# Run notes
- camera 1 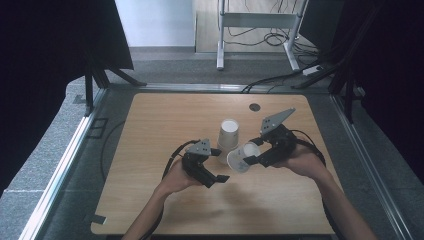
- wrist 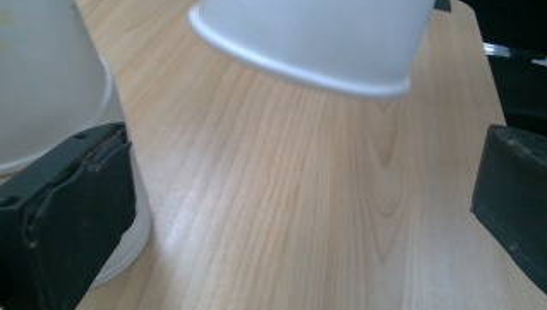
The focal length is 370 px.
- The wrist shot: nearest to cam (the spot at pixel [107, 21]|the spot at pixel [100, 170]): spot at pixel [100, 170]
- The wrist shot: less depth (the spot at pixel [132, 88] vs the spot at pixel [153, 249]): spot at pixel [153, 249]
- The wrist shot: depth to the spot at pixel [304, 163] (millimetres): 252
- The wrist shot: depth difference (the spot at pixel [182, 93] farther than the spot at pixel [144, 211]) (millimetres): 83
